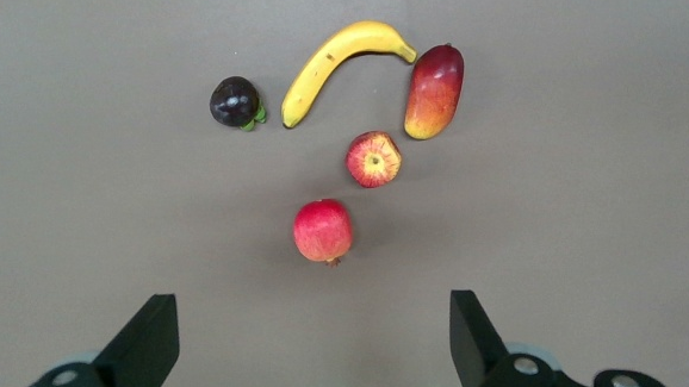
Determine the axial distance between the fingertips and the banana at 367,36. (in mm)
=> 416 mm.
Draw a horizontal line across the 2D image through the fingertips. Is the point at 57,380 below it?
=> Yes.
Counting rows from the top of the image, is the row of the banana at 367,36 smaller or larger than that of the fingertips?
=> Smaller.
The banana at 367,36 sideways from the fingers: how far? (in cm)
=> 4 cm right.
